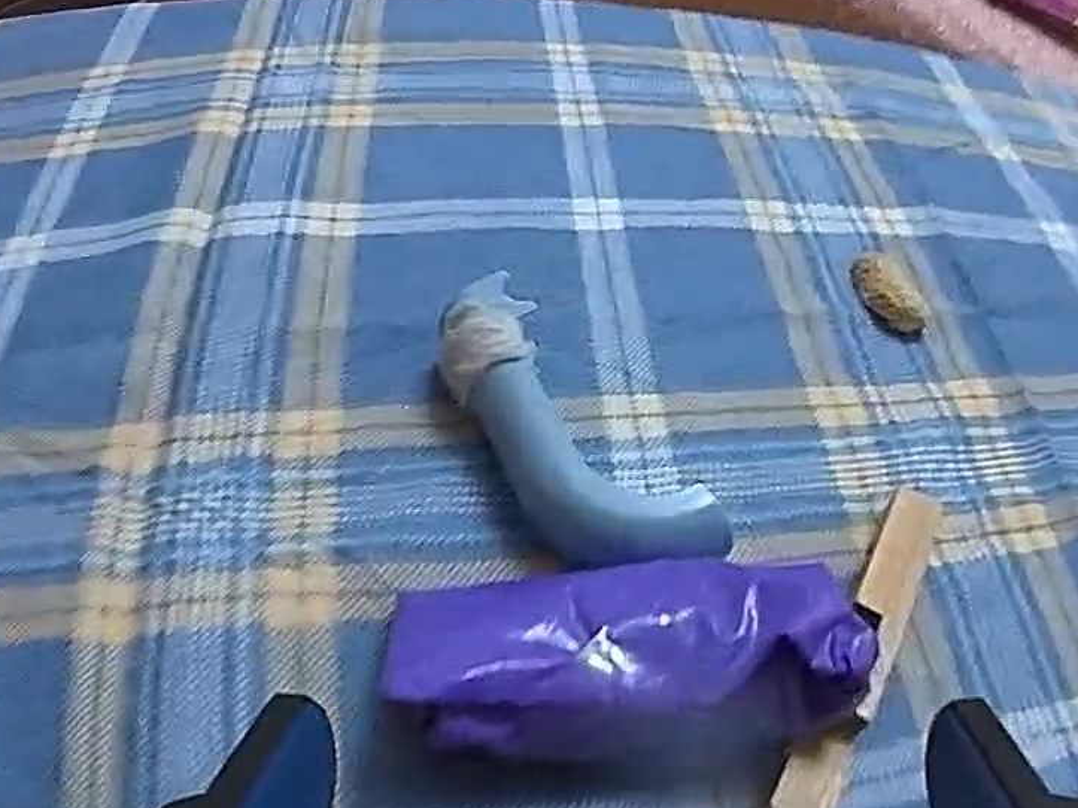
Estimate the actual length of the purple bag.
~7.4 centimetres.
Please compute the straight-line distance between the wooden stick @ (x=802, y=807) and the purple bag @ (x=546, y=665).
~4.8 centimetres.
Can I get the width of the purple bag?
~2.9 centimetres.
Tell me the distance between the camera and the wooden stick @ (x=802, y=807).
~13.9 centimetres.
